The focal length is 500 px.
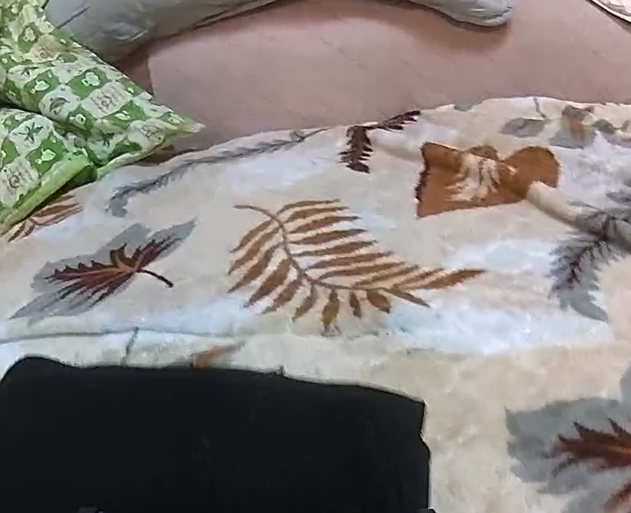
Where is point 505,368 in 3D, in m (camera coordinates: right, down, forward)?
(0.093, 0.049, 0.227)

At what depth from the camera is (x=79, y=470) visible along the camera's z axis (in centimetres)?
15.4

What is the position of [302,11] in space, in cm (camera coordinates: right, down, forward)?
(-0.7, -30.2, 56.3)

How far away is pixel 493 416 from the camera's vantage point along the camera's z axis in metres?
0.204

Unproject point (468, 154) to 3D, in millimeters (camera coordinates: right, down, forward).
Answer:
(125, -88, 396)

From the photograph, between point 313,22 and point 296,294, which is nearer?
point 296,294

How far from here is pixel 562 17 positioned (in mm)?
505

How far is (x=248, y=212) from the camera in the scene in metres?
0.406

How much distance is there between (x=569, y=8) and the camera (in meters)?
0.501

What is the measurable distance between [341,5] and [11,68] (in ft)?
1.338

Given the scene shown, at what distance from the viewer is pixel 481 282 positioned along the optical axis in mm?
287

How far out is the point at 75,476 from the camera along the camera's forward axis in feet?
0.496

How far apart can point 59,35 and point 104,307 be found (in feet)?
1.483

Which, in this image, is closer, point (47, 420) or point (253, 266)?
point (47, 420)

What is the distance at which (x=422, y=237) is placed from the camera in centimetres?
33.7

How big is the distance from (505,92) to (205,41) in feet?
1.197

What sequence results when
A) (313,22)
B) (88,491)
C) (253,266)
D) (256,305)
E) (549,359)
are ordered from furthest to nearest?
(313,22) → (253,266) → (256,305) → (549,359) → (88,491)

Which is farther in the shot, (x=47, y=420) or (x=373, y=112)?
(x=373, y=112)

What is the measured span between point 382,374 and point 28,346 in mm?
243

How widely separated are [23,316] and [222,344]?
184 mm

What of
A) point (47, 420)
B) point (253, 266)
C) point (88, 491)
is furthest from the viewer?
point (253, 266)

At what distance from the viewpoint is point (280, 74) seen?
589mm

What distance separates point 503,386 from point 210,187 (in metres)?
0.329
